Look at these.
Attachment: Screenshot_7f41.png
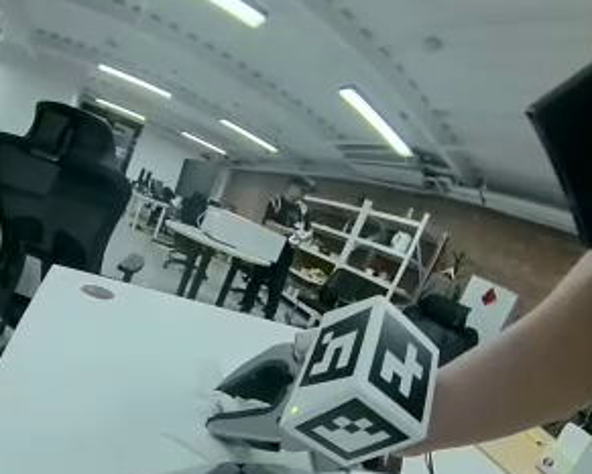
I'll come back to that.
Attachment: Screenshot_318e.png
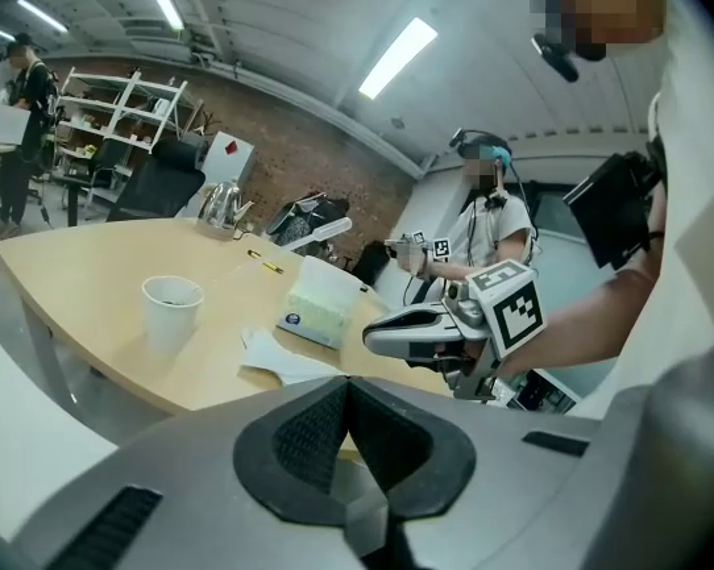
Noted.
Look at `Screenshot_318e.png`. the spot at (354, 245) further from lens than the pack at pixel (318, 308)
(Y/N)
Y.
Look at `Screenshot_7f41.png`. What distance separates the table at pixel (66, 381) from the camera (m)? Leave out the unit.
0.21
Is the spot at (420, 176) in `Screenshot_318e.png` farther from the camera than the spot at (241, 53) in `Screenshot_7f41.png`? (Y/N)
N.
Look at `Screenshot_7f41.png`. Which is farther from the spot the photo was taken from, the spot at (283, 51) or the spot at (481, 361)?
spot at (283, 51)
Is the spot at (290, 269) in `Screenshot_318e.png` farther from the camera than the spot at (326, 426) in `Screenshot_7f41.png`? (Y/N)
Y.
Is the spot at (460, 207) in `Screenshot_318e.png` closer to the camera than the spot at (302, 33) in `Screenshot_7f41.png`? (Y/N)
Y.
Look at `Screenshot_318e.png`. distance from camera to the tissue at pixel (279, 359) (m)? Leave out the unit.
0.27
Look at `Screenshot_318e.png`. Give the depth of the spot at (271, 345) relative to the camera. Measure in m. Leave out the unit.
0.29
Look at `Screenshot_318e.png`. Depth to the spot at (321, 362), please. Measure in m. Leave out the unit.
0.32
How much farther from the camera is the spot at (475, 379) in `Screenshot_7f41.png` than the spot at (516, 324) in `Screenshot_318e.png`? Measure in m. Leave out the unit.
0.03
